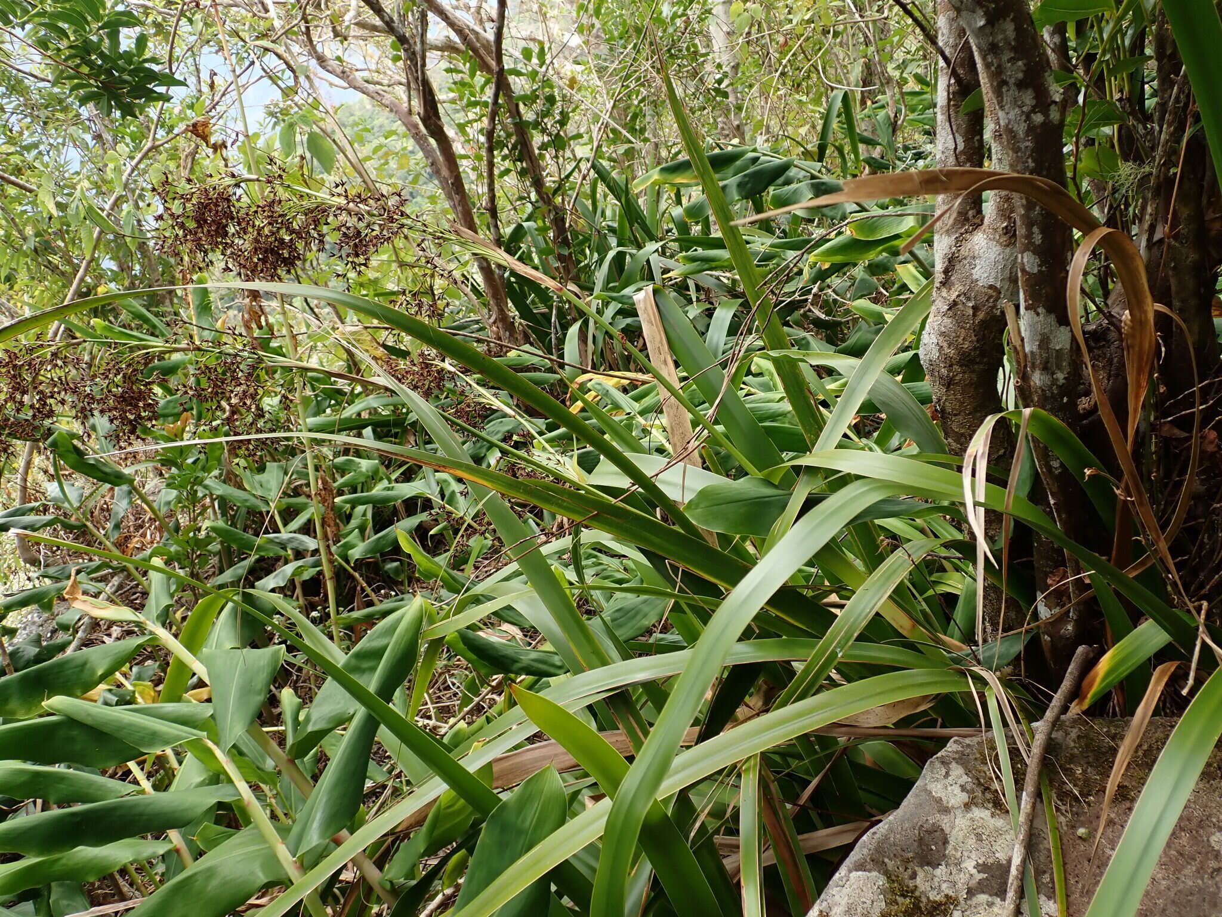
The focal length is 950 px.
> Edge to edge, how wide is the dark brown flower cluster seen at [274, 225]?
Approx. 0.170 metres
> How long do you think the pale dried leaf sheath seen at [1132, 742] is?
Approx. 0.191 metres
> What distance separates the dark brown flower cluster seen at [274, 225] from the camera?
Approx. 1.470 metres
